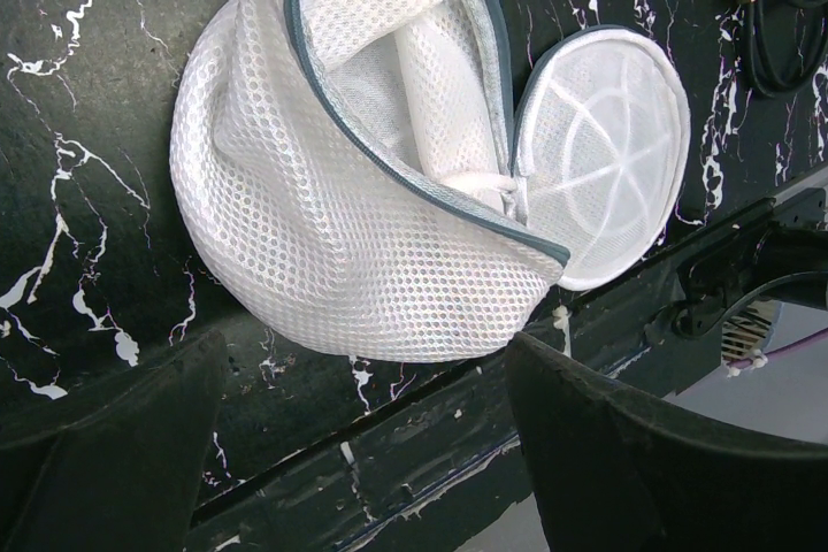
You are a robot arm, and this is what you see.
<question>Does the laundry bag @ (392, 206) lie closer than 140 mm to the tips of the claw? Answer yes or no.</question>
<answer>Yes.</answer>
